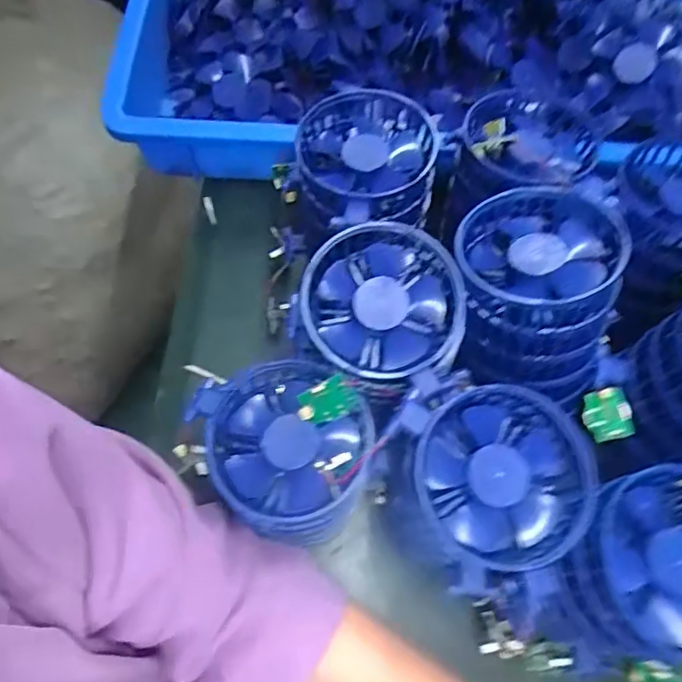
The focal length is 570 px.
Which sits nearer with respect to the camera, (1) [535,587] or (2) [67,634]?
(2) [67,634]

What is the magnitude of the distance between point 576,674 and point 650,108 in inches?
16.80

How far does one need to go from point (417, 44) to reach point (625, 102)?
17.8 centimetres

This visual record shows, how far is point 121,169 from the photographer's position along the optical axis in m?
0.83

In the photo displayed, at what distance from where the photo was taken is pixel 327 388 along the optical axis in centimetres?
32.3

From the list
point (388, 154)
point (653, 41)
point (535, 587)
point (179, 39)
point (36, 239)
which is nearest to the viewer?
point (535, 587)

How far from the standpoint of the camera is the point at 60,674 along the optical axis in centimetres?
21.7

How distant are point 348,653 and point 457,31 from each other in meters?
0.48

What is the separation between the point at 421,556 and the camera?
0.37 m

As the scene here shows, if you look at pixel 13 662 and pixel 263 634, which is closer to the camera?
pixel 13 662

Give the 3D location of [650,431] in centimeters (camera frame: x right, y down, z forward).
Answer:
(18.7, 5.5, 34.5)

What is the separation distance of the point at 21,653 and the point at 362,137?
329 mm

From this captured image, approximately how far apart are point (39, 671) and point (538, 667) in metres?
0.31

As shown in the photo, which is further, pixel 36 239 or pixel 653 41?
pixel 36 239

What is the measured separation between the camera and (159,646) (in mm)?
283

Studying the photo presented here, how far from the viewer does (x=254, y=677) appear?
1.039ft

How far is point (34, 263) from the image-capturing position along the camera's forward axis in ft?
3.46

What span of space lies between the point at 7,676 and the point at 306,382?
0.19 meters

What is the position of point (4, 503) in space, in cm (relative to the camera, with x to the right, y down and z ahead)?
(-11.2, 5.4, 19.1)

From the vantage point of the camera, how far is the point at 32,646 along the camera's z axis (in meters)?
0.20

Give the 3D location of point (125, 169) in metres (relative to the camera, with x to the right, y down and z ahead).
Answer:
(-0.315, -0.250, 0.836)

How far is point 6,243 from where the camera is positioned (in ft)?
3.36

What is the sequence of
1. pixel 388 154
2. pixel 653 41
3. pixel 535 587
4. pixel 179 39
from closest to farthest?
pixel 535 587 → pixel 388 154 → pixel 653 41 → pixel 179 39
